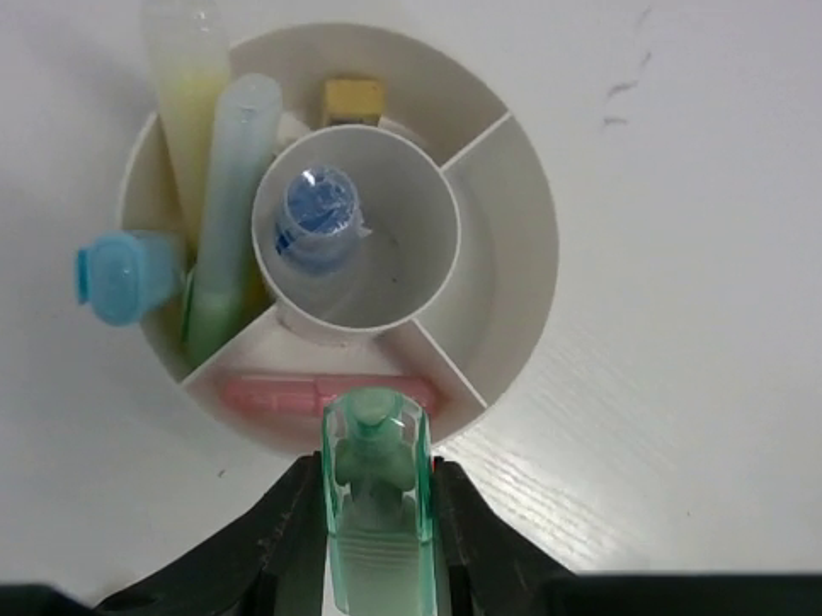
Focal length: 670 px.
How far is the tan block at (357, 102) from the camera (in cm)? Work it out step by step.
Real size: about 2.3 cm
Endpoints: (322, 102), (383, 102)
Size in pixels = 383 - 322 = 61 px
Depth = focal length * real size / size in pixels = 670 * 2.3 / 61 = 25.3 cm
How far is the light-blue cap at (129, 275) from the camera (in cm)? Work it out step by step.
Real size: about 2.3 cm
Endpoints: (129, 232), (129, 324)
Size in pixels = 324 - 232 = 92 px
Depth = focal length * real size / size in pixels = 670 * 2.3 / 92 = 16.7 cm
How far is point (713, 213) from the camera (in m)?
0.35
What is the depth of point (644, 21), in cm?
34.0
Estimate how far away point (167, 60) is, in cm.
18.6
